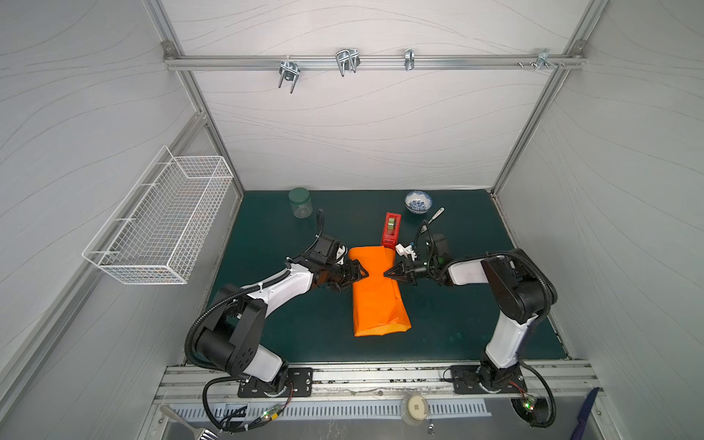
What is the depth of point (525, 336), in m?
0.578
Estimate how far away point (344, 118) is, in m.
0.981
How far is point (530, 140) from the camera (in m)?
1.047
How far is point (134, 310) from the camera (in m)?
0.673
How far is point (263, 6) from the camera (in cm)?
74.9
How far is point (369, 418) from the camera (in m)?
0.702
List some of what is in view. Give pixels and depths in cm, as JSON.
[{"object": "blue handled tool", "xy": [582, 420], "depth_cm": 69.7}, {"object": "right metal bracket", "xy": [543, 59], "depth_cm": 78.6}, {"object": "aluminium cross rail", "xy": [528, 59], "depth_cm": 81.6}, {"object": "white wire basket", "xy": [160, 233], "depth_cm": 69.9}, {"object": "green lid glass jar", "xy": [299, 199], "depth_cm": 107.8}, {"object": "round white puck", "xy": [414, 410], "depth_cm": 62.0}]
